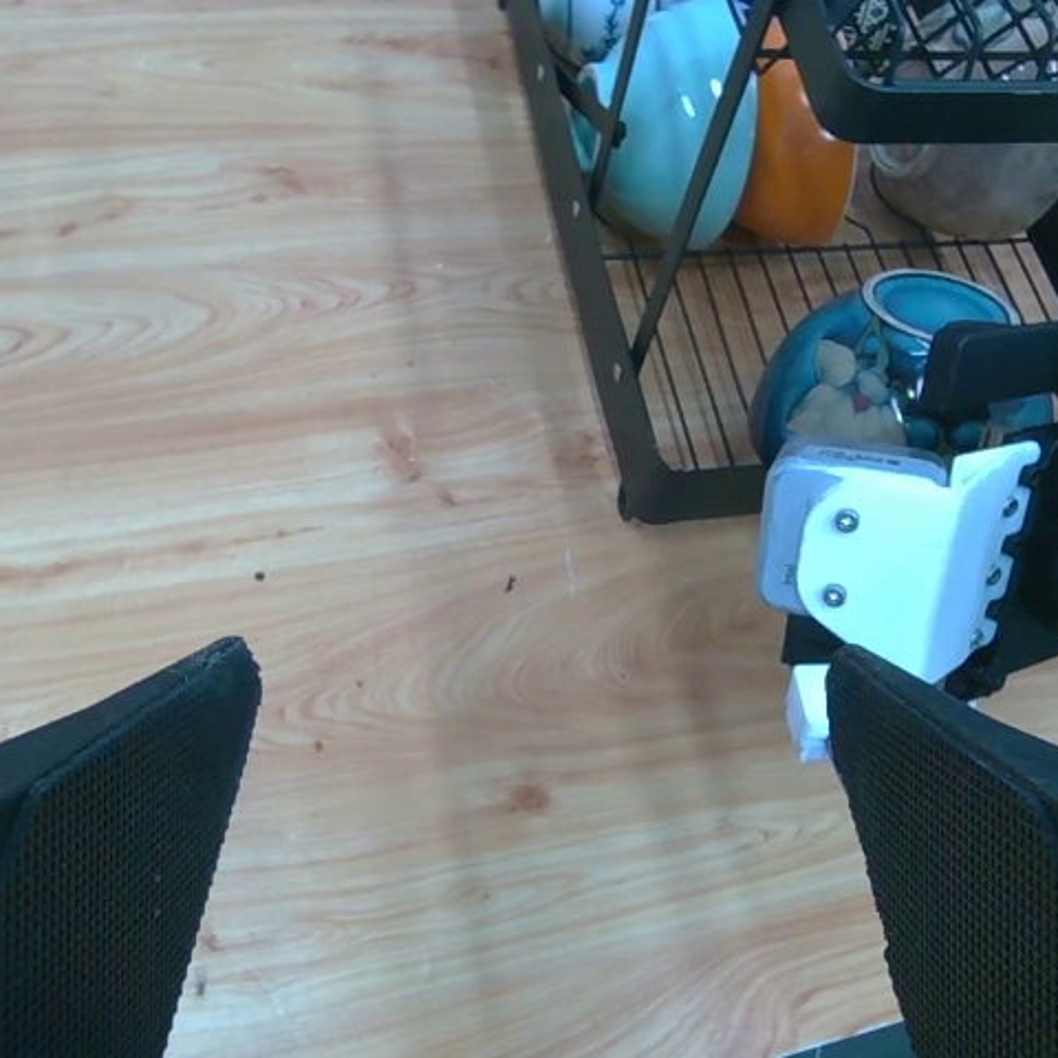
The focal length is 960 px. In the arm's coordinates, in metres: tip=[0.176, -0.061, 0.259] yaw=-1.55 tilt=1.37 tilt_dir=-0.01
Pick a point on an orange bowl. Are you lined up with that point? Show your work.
Orange bowl: pixel (803, 175)
Going straight down, the gripper lands at: (447, 888)
Error right in the picture ≈ 0.145 m
Error up in the picture ≈ 0.318 m
Picture right, in the arm's axes = (cos(yaw), sin(yaw)) = (cos(-1.55), sin(-1.55)) = (0.021, -1.000)
Picture up, in the arm's axes = (-sin(yaw), cos(yaw)) = (1.000, 0.021)
Move = error right × picture right + error up × picture up = 0.145 × (0.021, -1.000) + 0.318 × (1.000, 0.021) = (0.321, -0.138) m
Goal = tip + move = (0.176, -0.061) + (0.321, -0.138) = (0.497, -0.199) m
Length of the move = √(0.321² + (-0.138)²) = 0.349 m
Lined up (within 0.02 m)? 0.349 ≥ 0.02, so no
